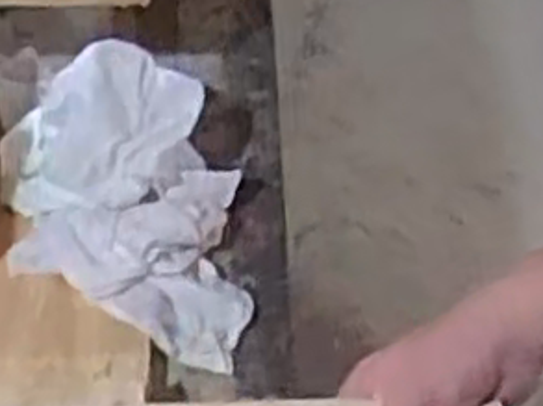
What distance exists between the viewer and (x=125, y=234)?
0.760 m

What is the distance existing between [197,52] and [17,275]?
0.242 meters

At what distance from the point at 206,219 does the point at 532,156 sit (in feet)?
3.915

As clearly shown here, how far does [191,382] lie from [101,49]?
8.12 inches

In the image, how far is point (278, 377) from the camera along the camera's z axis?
75.5 cm

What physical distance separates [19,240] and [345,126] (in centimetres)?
120.5

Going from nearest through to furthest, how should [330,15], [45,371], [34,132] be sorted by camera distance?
[45,371]
[34,132]
[330,15]

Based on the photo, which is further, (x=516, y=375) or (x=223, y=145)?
(x=223, y=145)

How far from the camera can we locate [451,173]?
1.869 metres

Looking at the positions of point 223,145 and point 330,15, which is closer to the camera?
point 223,145

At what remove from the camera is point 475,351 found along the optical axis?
0.621m

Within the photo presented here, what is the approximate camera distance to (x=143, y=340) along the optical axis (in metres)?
0.733

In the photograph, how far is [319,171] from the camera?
73.23 inches

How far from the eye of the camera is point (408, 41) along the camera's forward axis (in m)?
2.088

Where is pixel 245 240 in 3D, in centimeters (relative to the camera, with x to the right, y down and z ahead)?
(-1.6, 2.3, 80.8)

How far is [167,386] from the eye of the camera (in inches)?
29.06

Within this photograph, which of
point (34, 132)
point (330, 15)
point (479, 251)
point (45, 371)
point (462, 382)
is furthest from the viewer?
point (330, 15)

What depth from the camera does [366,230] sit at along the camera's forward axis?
1776 millimetres

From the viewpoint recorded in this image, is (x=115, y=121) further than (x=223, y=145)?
No

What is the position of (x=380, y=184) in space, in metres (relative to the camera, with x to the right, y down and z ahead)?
(0.159, -0.027, 1.864)

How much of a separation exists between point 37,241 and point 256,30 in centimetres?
27.0

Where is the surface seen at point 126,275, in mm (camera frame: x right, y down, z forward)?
(-85, 42, 752)

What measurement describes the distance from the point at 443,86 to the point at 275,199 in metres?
1.216
